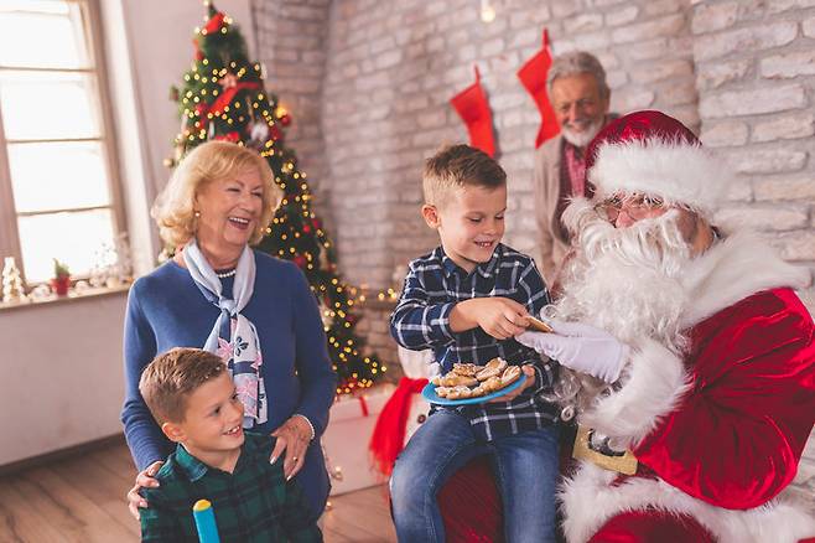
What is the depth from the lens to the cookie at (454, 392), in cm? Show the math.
Edge pixels: (435, 393), (471, 392)
True size parallel to the image plane ~ 7.5 cm
Apparent size = sqrt((471 - 435)**2 + (393 - 392)**2) = 36 px
Focal length ~ 740 px
Distance = focal length * true size / apparent size = 740 * 7.5 / 36 = 154.2 cm
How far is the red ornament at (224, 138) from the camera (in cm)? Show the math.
Edge pixels: (214, 136), (240, 141)
True size parallel to the image plane ~ 13.8 cm
Apparent size = sqrt((240 - 214)**2 + (141 - 136)**2) = 26 px
Distance = focal length * true size / apparent size = 740 * 13.8 / 26 = 392.8 cm
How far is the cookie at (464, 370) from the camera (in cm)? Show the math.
Edge pixels: (451, 370), (481, 369)
True size parallel to the image plane ~ 6.8 cm
Apparent size = sqrt((481 - 451)**2 + (370 - 369)**2) = 30 px
Distance = focal length * true size / apparent size = 740 * 6.8 / 30 = 167.7 cm
